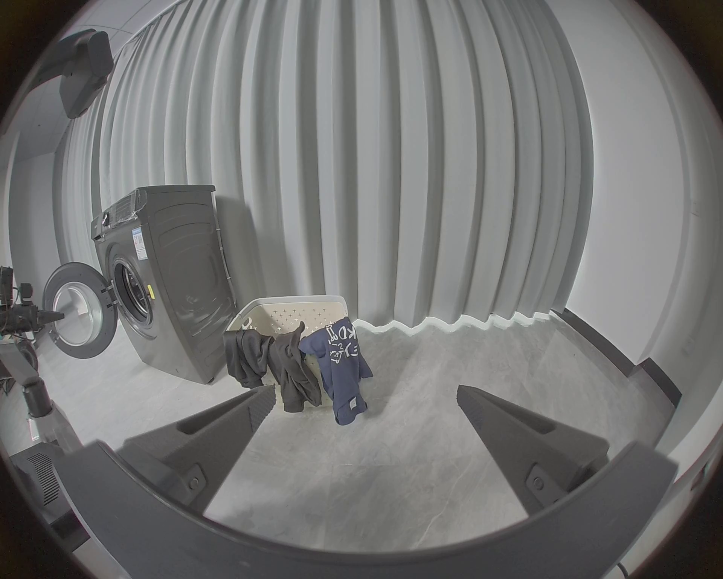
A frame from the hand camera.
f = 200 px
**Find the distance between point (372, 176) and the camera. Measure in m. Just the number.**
0.807

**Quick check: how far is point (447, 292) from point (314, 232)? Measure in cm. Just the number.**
76.8

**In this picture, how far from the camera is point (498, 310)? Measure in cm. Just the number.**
107.2

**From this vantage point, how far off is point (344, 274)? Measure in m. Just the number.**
0.979

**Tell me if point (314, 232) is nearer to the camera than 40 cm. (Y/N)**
N.

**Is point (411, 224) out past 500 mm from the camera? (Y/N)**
Y.

